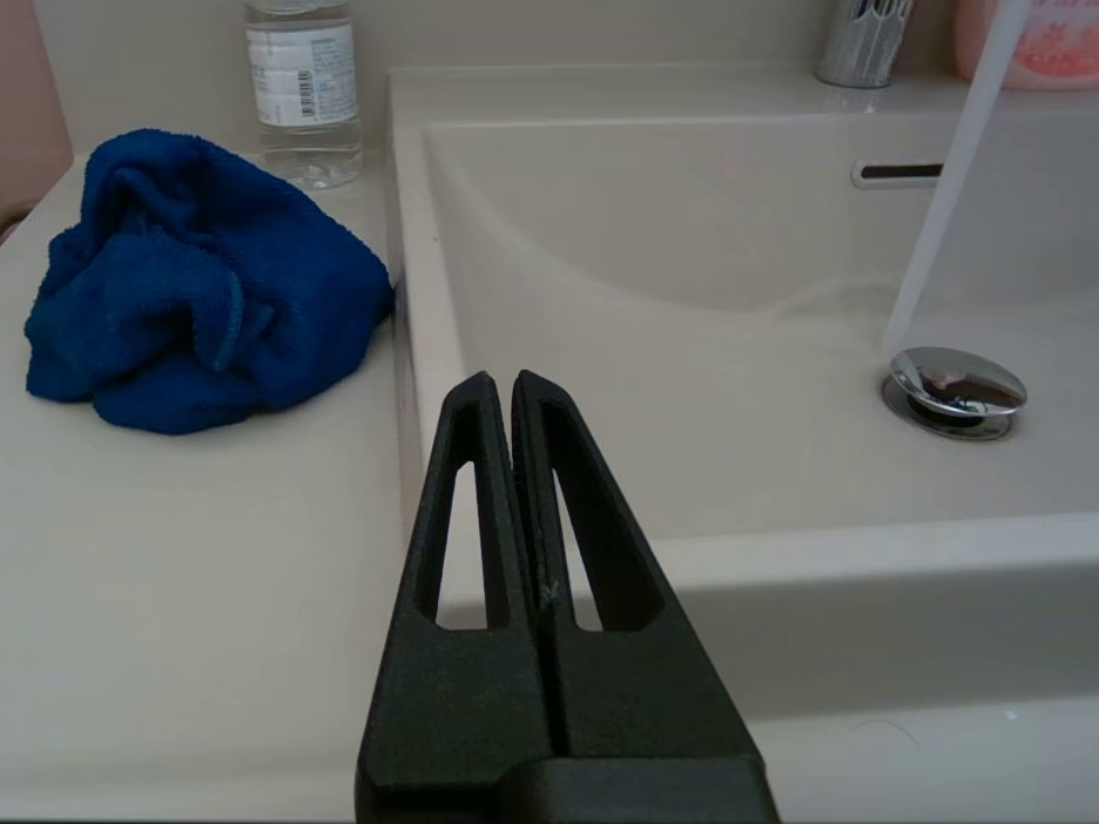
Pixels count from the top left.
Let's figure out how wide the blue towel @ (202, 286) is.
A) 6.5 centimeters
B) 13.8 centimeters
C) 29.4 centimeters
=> B)
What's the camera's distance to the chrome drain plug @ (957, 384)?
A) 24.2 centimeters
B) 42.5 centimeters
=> B)
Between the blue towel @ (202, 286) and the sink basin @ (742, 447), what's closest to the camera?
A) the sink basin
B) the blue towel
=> B)
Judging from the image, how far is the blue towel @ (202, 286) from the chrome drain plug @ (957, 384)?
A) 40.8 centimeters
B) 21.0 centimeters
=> A)
